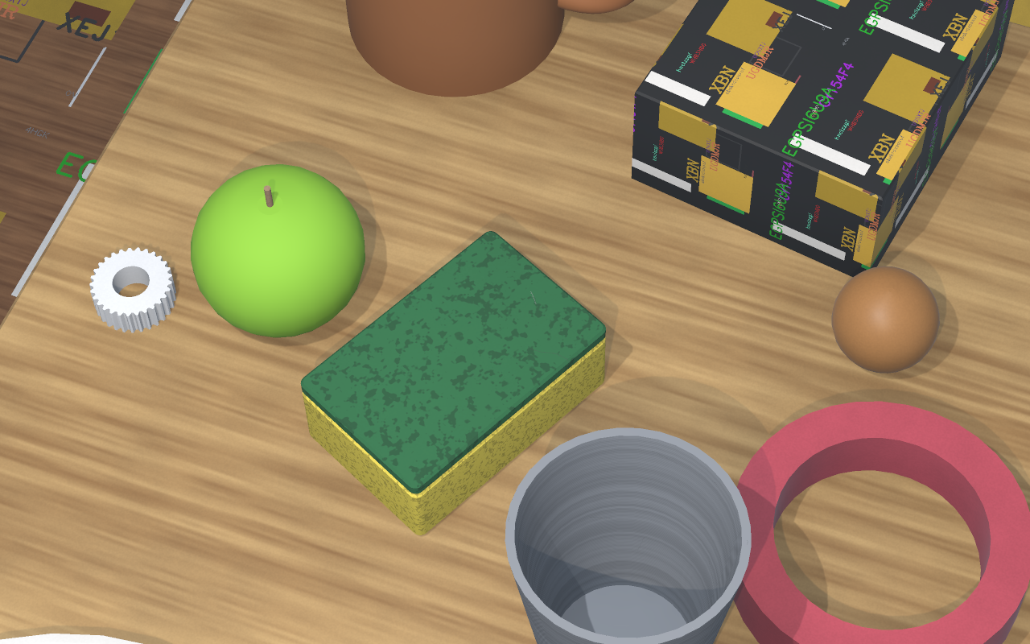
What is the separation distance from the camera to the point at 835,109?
903 mm

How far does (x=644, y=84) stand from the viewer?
2.991ft

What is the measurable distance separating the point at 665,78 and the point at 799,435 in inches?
5.87

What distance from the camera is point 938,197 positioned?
950mm

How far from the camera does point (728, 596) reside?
0.758 meters

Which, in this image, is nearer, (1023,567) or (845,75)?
(1023,567)

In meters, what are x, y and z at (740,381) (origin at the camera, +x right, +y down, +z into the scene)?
(0.085, 0.023, 0.905)

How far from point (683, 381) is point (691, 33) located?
0.442ft

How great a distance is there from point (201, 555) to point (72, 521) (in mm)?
50

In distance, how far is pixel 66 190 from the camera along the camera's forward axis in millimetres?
1816

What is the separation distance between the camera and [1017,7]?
1896mm

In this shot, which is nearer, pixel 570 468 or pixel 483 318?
pixel 570 468

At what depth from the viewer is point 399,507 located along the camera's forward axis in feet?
2.838

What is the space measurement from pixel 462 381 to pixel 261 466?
3.37 inches

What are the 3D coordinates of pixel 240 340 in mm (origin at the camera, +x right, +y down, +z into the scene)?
(-105, 7, 919)

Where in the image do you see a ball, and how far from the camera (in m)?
(885, 319), 0.876 m

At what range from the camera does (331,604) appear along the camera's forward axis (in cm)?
85.8

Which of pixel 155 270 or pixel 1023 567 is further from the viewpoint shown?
pixel 155 270
